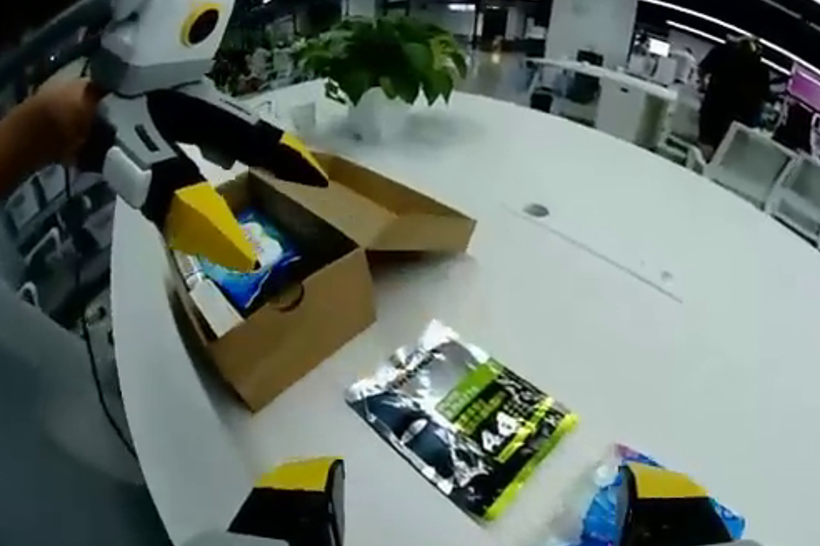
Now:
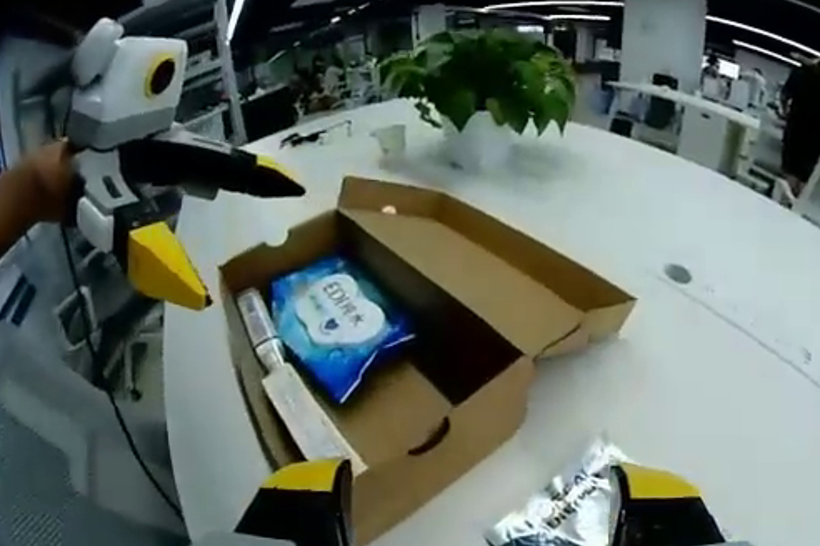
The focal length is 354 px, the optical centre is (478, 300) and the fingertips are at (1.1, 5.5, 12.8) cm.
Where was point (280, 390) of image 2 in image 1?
[203, 297]
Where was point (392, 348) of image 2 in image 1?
[283, 267]
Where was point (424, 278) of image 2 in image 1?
[305, 211]
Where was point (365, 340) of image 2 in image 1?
[265, 264]
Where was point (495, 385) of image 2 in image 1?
[338, 267]
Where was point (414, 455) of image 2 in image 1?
[281, 312]
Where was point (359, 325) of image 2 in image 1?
[261, 255]
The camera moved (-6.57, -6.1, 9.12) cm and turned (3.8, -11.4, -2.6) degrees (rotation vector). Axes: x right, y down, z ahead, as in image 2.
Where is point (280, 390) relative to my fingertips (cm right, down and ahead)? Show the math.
Same point in image 1: (203, 297)
Lens distortion: too large to triangulate
Depth by eye ≈ 21.2 cm
Right of the camera ≈ -13.7 cm
Down from the camera ≈ 6.3 cm
Offset = (right, down, depth) - fingertips = (-13.7, 6.3, 21.2) - (1.1, 5.5, 12.8) = (-14.8, 0.8, 8.4) cm
Between the fingers? no
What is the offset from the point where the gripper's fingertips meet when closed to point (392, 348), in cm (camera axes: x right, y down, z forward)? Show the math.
Same point in image 1: (283, 267)
Lens distortion: too large to triangulate
Depth by eye ≈ 29.2 cm
Right of the camera ≈ -7.3 cm
Down from the camera ≈ 4.1 cm
Offset = (right, down, depth) - fingertips = (-7.3, 4.1, 29.2) - (1.1, 5.5, 12.8) = (-8.4, -1.4, 16.4) cm
Between the fingers? no
